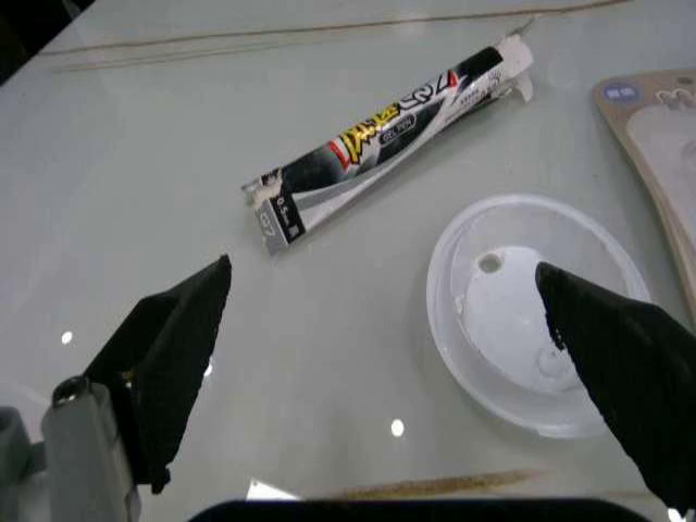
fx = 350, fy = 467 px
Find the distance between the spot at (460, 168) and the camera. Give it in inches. roughly 8.9 inches
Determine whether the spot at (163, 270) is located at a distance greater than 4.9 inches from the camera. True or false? true
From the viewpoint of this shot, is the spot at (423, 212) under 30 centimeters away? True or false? true
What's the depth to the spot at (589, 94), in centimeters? roughly 23.9 centimeters
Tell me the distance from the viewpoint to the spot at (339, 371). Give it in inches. roughly 6.9 inches
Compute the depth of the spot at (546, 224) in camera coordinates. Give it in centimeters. roughly 18.4 centimeters
